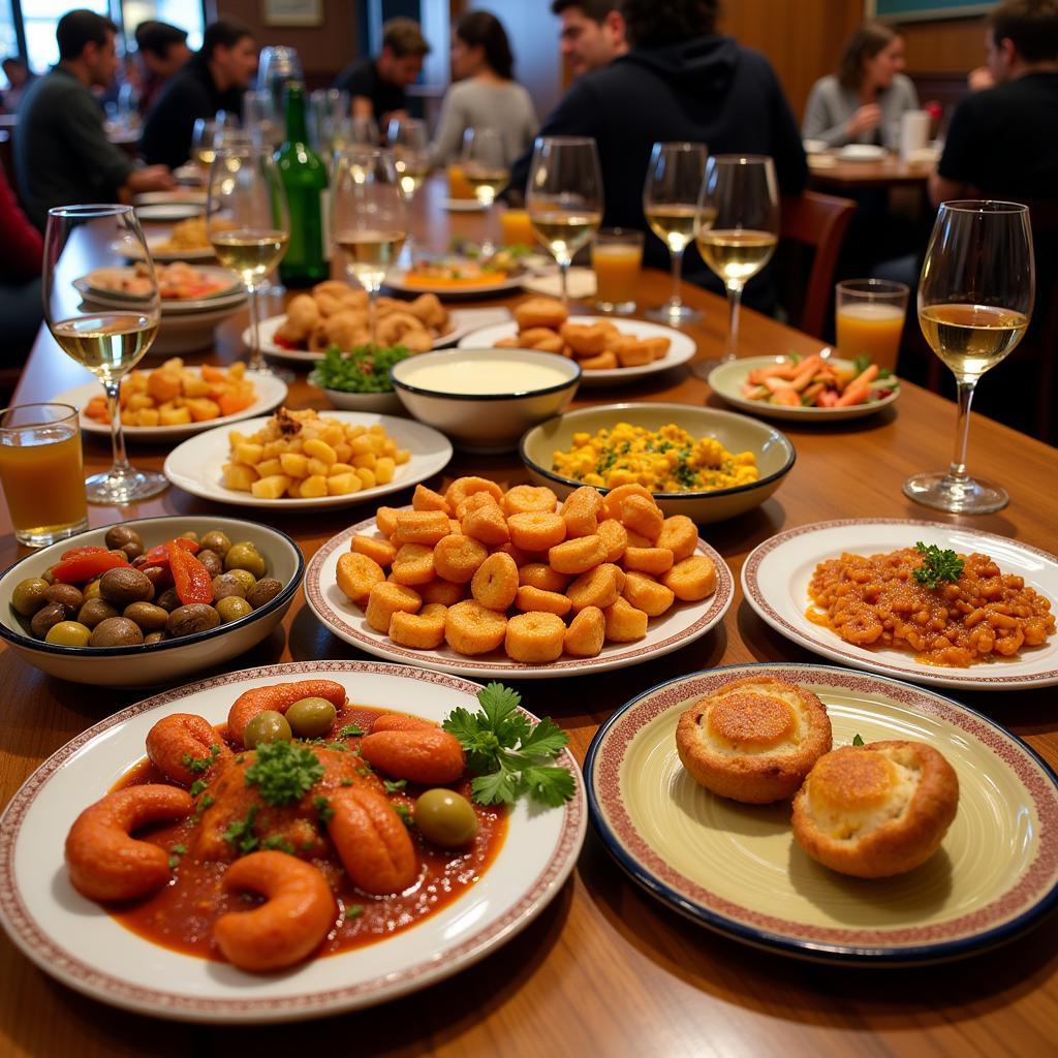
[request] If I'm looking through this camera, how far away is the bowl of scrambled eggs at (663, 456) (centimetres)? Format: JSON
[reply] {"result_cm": 112}
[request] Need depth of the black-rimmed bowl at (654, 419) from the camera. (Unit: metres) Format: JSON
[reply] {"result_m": 1.23}
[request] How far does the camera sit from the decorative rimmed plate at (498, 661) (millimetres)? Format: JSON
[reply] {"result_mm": 914}
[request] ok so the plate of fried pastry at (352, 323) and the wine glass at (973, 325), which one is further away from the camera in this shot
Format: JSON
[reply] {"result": "plate of fried pastry"}
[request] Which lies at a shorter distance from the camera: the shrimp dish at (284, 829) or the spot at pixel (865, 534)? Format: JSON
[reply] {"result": "shrimp dish at (284, 829)"}
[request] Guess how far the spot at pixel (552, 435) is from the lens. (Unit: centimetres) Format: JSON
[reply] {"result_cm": 119}
